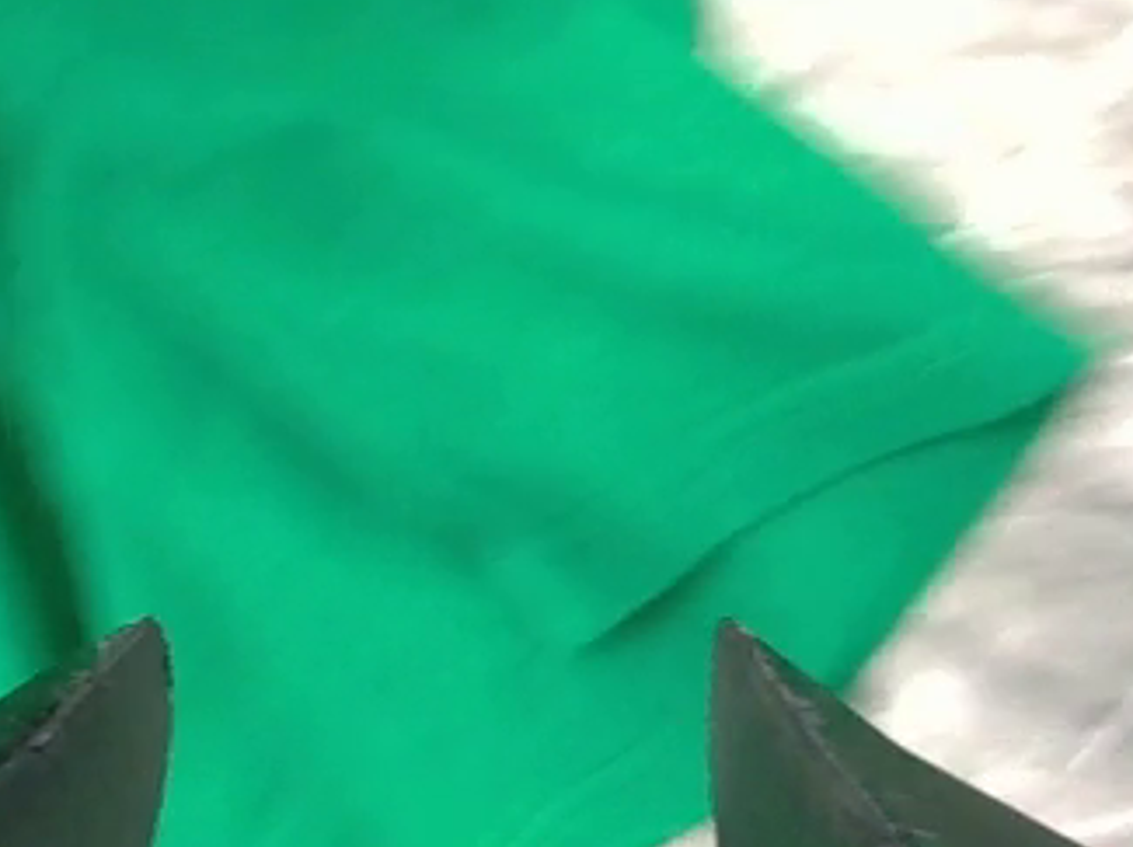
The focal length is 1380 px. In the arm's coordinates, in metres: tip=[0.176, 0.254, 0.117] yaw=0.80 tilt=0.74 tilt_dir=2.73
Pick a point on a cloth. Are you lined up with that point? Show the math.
Cloth: at (256, 231)
Where the gripper would land if it went straight down: (637, 491)
Offset right in the picture ≈ -0.074 m
Offset up in the picture ≈ 0.046 m
Picture right, in the arm's axes = (cos(yaw), sin(yaw)) = (cos(0.80), sin(0.80)) = (0.697, 0.717)
Picture up, in the arm's axes = (-sin(yaw), cos(yaw)) = (-0.717, 0.697)
Move = offset right * picture right + offset up * picture up = -0.074 * (0.697, 0.717) + 0.046 * (-0.717, 0.697) = (-0.085, -0.021) m
Target = tip + move = (0.176, 0.254) + (-0.085, -0.021) = (0.091, 0.233) m
Distance to move = sqrt((-0.085)^2 + (-0.021)^2) = 0.088 m
Lined up (within 0.02 m)? 0.088 >= 0.02, so no
